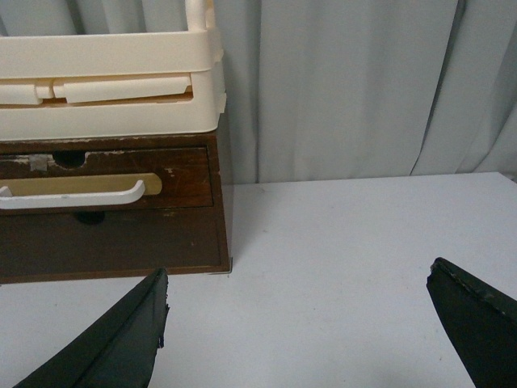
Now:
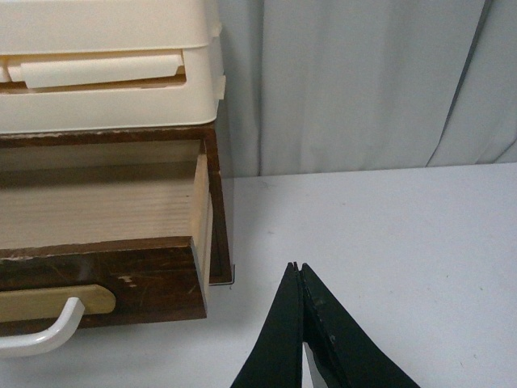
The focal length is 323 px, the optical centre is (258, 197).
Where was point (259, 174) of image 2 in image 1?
[257, 181]
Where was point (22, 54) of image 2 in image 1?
[64, 77]
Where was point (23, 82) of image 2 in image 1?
[64, 98]
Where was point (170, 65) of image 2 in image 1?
[180, 84]
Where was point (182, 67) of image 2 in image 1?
[190, 86]
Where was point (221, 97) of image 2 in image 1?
[222, 111]
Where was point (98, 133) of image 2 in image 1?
[121, 139]
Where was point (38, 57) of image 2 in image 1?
[77, 79]
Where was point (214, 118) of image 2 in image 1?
[215, 127]
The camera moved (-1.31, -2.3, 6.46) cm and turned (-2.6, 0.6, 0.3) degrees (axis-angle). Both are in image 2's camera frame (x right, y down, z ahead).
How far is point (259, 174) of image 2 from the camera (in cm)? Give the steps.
Same point in image 1: (257, 181)
Lens distortion: small
With the camera's turn undone = (257, 181) rotated by (2.6, -0.6, -0.3) degrees = (253, 166)
Parallax in y = 166 - 174 = -8 px, too small to triangulate
Estimated depth ≈ 66.0 cm
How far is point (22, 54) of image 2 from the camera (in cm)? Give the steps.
Same point in image 1: (64, 77)
Lens distortion: small
With the camera's turn undone = (64, 77) rotated by (2.6, -0.6, -0.3) degrees = (55, 60)
Parallax in x = 55 - 22 = 33 px
Pixels from centre = 55 - 258 = -203 px
Depth = (focal length × move right - pixels from centre × move ahead) / parallax = (323 × (-1.31) - (-203) × 6.46) / 33 = (-423.13 - (-1311.38)) / 33 = 888.25 / 33 = 26.9 cm
